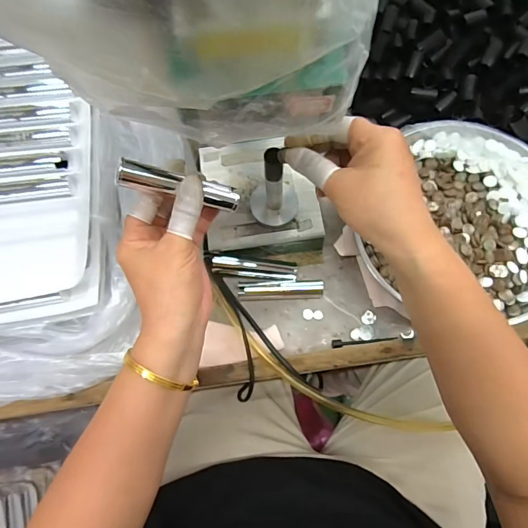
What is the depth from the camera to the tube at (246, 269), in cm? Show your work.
Opposite edges: (208, 264), (297, 273)
Actual size parallel to the image plane ≈ 9.7 cm
Apparent size = √((297 - 208)² + (273 - 264)²) = 89 px
Focal length ≈ 390 px
Distance from the camera = focal length × actual size / apparent size = 390 × 9.7 / 89 = 42.5 cm
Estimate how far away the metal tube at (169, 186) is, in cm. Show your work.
Opposite edges: (117, 169), (239, 201)
Actual size parallel to the image plane ≈ 9.4 cm
Apparent size = √((239 - 117)² + (201 - 169)²) = 126 px
Distance from the camera = focal length × actual size / apparent size = 390 × 9.4 / 126 = 29.1 cm
